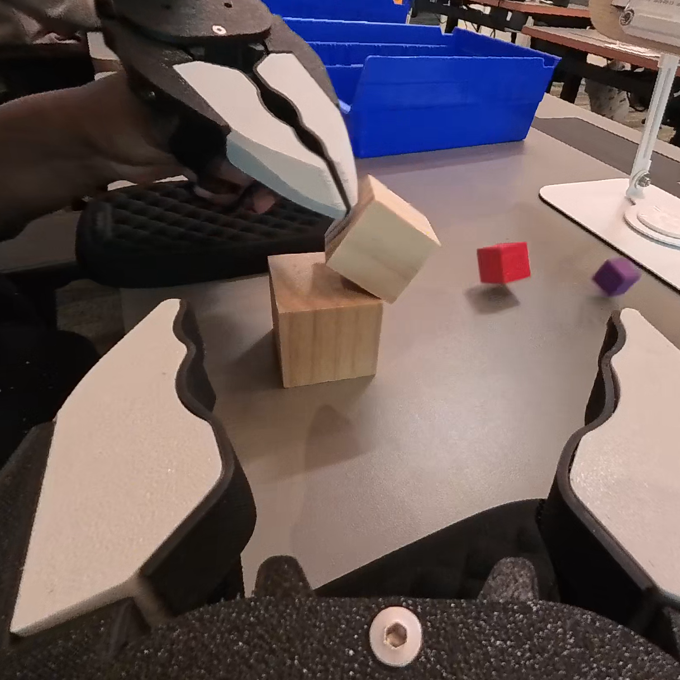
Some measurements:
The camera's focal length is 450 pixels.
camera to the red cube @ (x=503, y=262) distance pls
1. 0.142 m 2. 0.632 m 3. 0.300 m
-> 3
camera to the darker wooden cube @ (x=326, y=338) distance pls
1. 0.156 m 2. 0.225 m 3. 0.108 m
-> 2
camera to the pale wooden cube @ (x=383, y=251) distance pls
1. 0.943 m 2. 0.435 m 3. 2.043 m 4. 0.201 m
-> 4
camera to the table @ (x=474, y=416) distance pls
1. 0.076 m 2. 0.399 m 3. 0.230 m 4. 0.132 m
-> 3
